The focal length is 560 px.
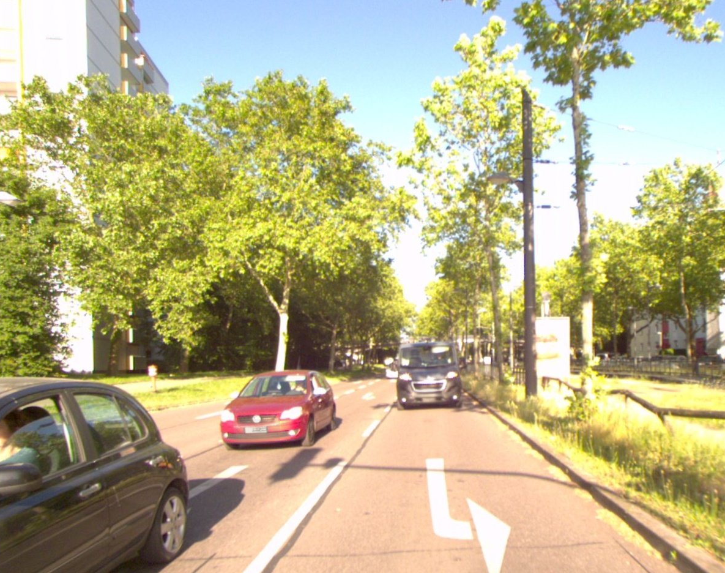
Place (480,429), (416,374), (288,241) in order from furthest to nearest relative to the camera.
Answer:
1. (288,241)
2. (416,374)
3. (480,429)

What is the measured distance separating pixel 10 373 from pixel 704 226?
115 feet

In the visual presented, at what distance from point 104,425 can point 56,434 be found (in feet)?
1.97

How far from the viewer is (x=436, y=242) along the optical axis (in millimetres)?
32255

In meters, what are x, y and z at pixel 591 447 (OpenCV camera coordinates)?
(3.42, 2.35, 7.61)

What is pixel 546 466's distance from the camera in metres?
7.48

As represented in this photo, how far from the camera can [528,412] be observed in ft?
40.2

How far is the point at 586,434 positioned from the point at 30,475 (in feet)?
25.2

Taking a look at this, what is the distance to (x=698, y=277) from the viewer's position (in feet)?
138

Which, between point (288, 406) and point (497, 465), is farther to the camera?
point (288, 406)

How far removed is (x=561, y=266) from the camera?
2183 inches

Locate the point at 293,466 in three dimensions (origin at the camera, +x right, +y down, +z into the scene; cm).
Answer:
(-109, 300, 916)

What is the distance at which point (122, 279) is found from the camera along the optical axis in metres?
32.8

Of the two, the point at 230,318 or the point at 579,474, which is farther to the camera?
the point at 230,318

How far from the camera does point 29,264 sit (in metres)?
29.7

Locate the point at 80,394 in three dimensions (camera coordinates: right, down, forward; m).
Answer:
(-12.18, 4.90, 26.08)

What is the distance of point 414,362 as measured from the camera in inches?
744

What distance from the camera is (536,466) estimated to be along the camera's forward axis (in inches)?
310

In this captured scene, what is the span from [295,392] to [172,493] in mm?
7105

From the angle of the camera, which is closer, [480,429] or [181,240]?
[480,429]

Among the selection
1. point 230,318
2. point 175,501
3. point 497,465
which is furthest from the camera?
point 230,318

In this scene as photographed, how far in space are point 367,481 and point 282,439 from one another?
106 inches

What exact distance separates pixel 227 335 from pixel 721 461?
170ft
